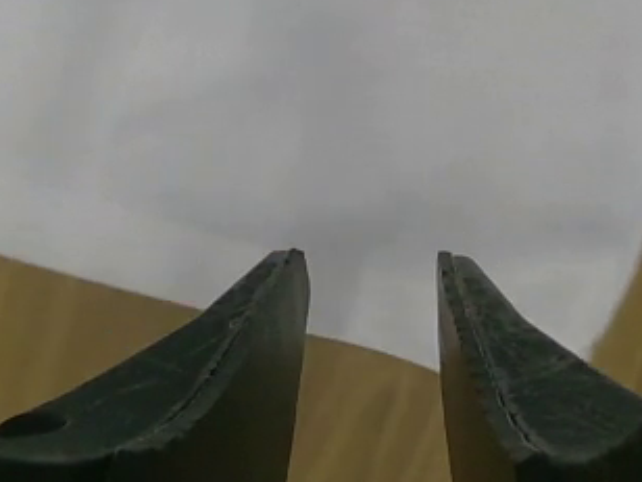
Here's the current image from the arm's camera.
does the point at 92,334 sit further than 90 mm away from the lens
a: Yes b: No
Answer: a
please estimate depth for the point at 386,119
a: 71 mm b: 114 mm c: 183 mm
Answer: c
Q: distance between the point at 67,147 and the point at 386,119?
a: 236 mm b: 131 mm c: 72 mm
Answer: c
